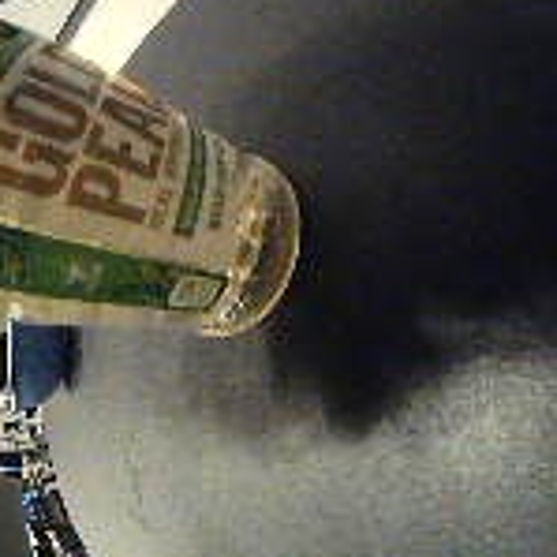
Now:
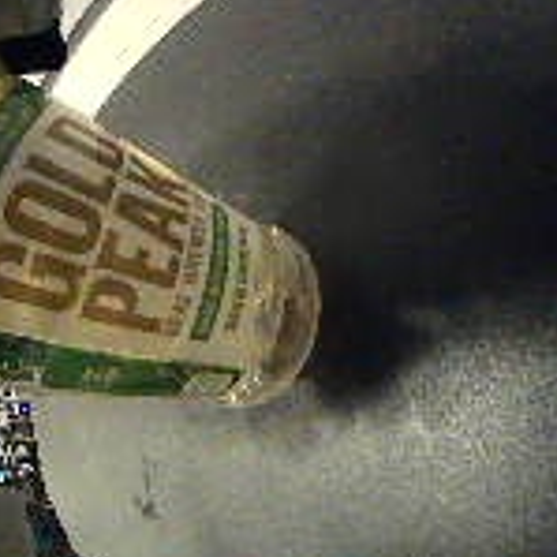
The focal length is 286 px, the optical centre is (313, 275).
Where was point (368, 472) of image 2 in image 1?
[374, 470]
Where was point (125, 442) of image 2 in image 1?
[133, 439]
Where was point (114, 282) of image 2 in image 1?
moved
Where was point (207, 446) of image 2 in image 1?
[207, 441]
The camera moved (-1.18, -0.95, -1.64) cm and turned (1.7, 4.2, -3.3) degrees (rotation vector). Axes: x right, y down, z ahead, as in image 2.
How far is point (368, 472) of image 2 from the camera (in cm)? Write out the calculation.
In image 1: (374, 470)
Lens distortion: too large to triangulate
Depth ≈ 10.6 cm
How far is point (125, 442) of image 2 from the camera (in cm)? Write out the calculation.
In image 1: (133, 439)
Lens distortion: too large to triangulate
Depth ≈ 19.7 cm
